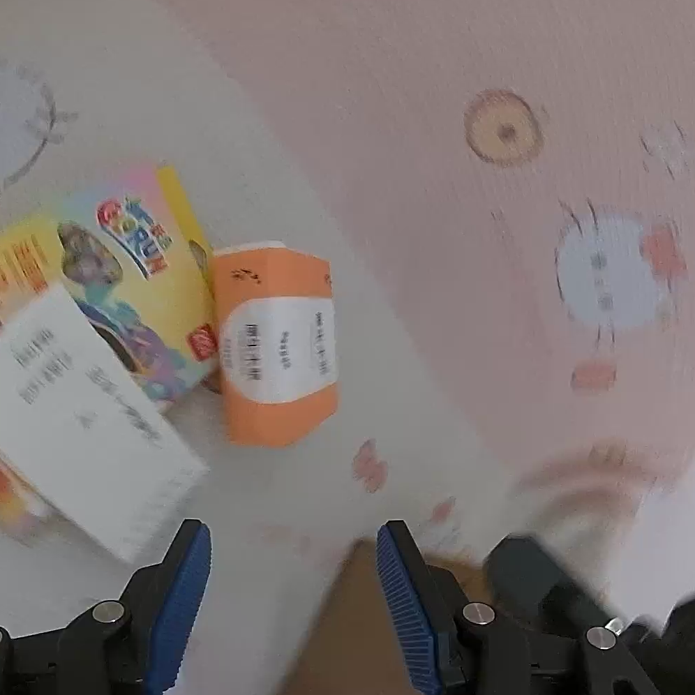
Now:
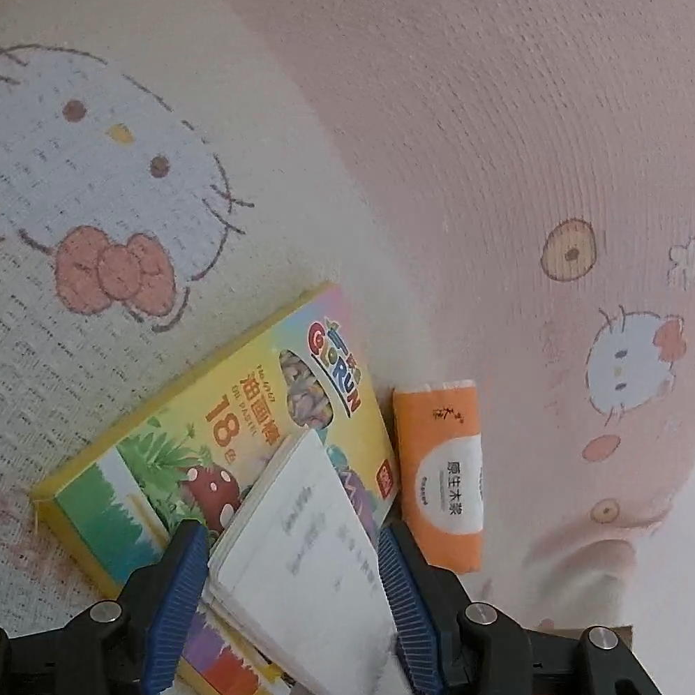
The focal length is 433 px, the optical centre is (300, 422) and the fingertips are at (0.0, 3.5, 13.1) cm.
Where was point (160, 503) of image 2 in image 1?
out of view
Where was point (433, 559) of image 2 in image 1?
[239, 427]
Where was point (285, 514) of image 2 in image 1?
[18, 348]
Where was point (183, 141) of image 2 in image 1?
[13, 85]
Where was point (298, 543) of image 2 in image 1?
[35, 375]
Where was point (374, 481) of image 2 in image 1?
[182, 341]
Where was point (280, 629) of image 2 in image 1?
[10, 444]
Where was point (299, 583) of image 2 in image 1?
[35, 409]
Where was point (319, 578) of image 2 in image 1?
[63, 410]
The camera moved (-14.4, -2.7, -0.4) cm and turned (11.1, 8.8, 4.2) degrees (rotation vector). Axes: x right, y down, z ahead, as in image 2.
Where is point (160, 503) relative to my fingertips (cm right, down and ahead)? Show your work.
In image 1: out of view, so can't triangulate
Depth ≈ 11.8 cm
Right of the camera ≈ -4.0 cm
Down from the camera ≈ 2.3 cm
Offset = (right, down, depth) − fingertips = (-4.0, 2.3, 11.8) − (0.0, 3.5, 13.1) = (-4.0, -1.2, -1.3) cm
Is that point where the fingertips would close? maybe
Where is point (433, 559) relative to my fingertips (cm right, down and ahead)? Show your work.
In image 1: (239, 427)
Lens distortion: small
Without the rotation = (239, 427) rotated by (-11.1, -8.8, -4.2) degrees = (170, 521)
Shift in x = 170 − 433 = -263 px
Pixels from centre = 170 − 300 = -130 px
Depth = (focal length × move right − pixels from centre × move ahead) ÷ shift = (433 × (-14.4) − (-130) × (-0.4)) ÷ (-263) = (-6235.2 − 52) ÷ (-263) = -6287.2 ÷ (-263) = 23.9 cm
Right of the camera ≈ 7.9 cm
Down from the camera ≈ 8.1 cm
Offset = (right, down, depth) − fingertips = (7.9, 8.1, 23.9) − (0.0, 3.5, 13.1) = (7.9, 4.6, 10.8) cm
Is that point where the fingertips would close? no
